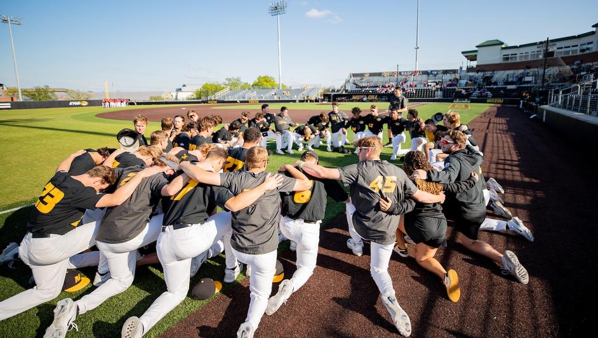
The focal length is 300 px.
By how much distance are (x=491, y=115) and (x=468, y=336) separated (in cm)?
2870

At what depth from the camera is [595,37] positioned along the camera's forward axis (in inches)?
1964

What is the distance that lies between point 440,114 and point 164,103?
2308 inches

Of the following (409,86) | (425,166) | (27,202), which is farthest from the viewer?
(409,86)

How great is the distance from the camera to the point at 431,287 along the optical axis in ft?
13.1

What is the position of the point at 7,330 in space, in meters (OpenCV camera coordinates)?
(-3.17, 1.75, 3.32)

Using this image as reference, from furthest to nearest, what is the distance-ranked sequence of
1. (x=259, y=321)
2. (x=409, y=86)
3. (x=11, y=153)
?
(x=409, y=86) > (x=11, y=153) > (x=259, y=321)

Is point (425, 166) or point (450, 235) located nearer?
point (425, 166)

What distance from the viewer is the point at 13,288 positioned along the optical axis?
4027 mm

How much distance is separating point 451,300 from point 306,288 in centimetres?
179

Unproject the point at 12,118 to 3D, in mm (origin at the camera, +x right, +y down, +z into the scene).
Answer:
(-27987, -4928, 29766)

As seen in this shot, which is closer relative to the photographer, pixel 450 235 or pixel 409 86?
pixel 450 235

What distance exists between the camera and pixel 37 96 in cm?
6750

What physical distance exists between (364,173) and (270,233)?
1317 millimetres

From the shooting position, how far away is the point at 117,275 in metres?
3.77

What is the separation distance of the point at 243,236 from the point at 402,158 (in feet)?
29.2

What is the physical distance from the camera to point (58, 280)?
11.9 ft

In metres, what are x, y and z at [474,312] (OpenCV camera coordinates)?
(2.04, 1.67, 3.54)

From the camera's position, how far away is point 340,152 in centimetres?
1238

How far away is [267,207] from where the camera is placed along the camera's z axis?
3.39m

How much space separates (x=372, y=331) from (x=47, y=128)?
2619 cm

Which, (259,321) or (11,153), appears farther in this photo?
(11,153)

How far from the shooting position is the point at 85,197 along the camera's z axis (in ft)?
11.3
